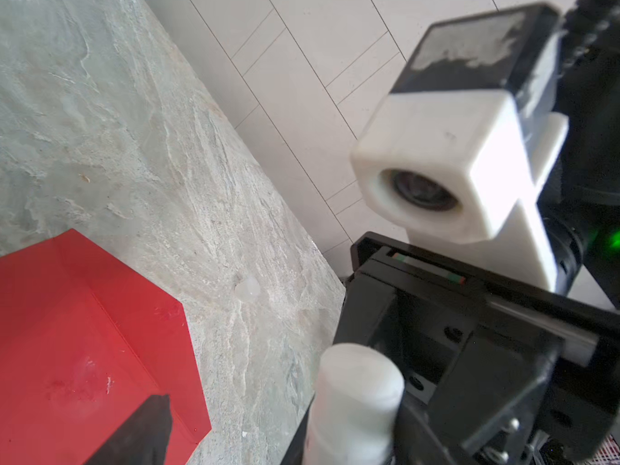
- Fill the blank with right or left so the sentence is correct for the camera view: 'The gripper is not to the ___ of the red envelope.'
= left
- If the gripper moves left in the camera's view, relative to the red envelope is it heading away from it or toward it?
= toward it
